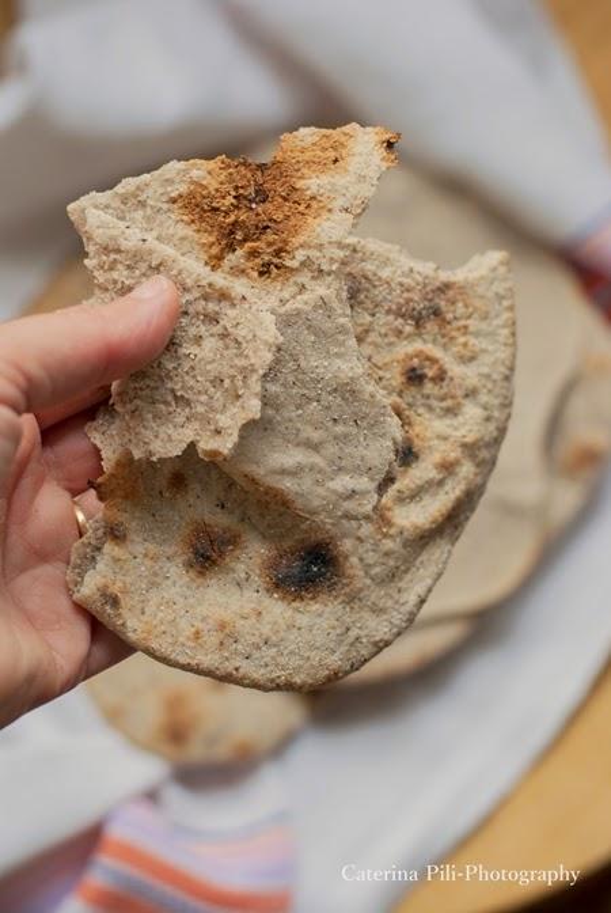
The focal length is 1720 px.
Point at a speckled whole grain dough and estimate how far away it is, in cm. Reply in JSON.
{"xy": [314, 474], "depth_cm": 41.5}
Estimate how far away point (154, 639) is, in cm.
42.5
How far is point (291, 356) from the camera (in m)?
0.409
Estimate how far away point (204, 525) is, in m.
0.430
